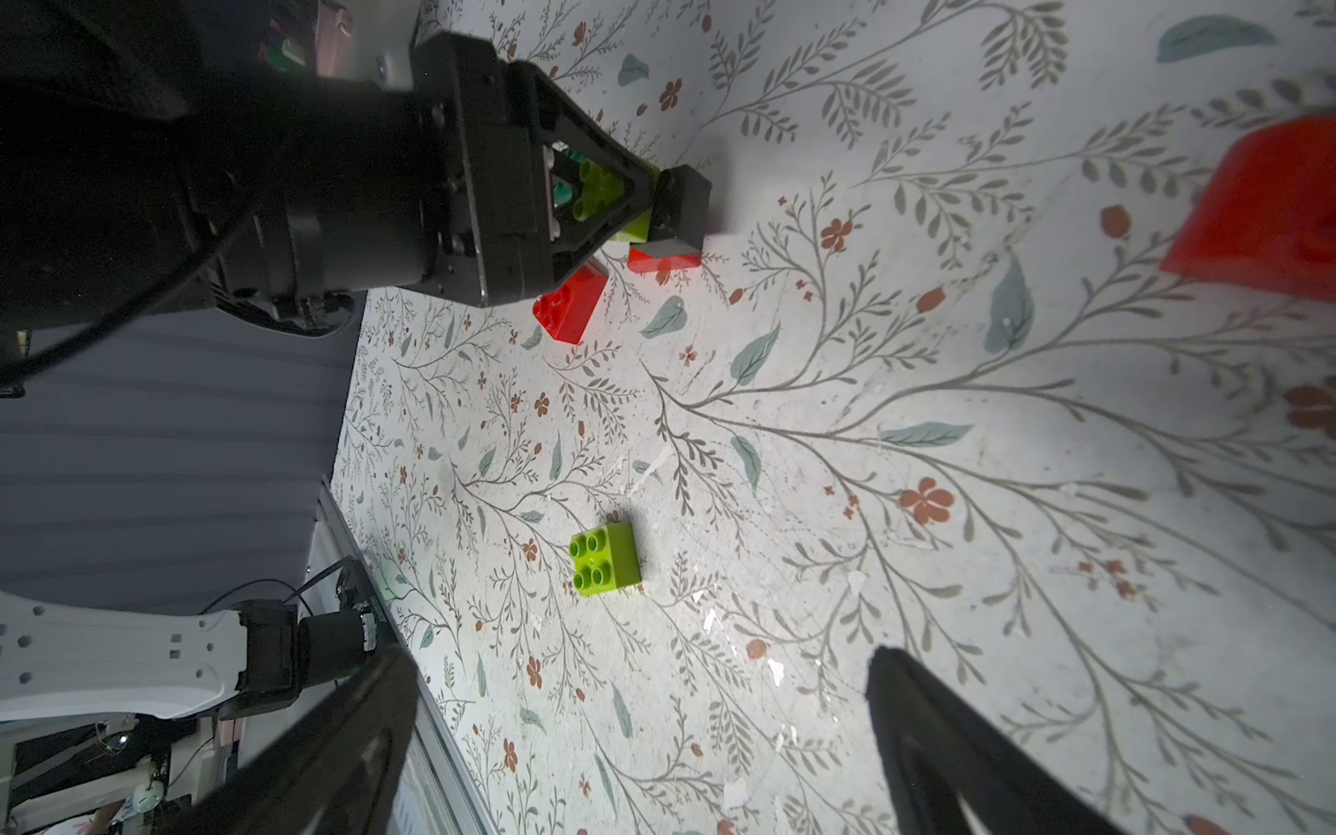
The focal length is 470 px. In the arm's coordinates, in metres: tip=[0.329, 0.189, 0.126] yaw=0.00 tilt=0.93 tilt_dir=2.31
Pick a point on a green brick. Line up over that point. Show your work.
Green brick: at (605, 558)
Spot straight below the gripper: (855, 591)
Error right in the picture ≈ -0.124 m
Error up in the picture ≈ 0.003 m
Picture right, in the arm's axes = (cos(yaw), sin(yaw)) = (cos(0.00), sin(0.00)) = (1.000, 0.000)
Picture up, in the arm's axes = (-sin(yaw), cos(yaw)) = (0.000, 1.000)
Move = error right × picture right + error up × picture up = -0.124 × (1.000, 0.000) + 0.003 × (0.000, 1.000) = (-0.124, 0.003) m
New position = tip + move = (0.329, 0.189) + (-0.124, 0.003) = (0.205, 0.192) m
Length of the move = √((-0.124)² + 0.003²) = 0.124 m
Lined up to begin with (within 0.02 m)? 0.124 ≥ 0.02, so no
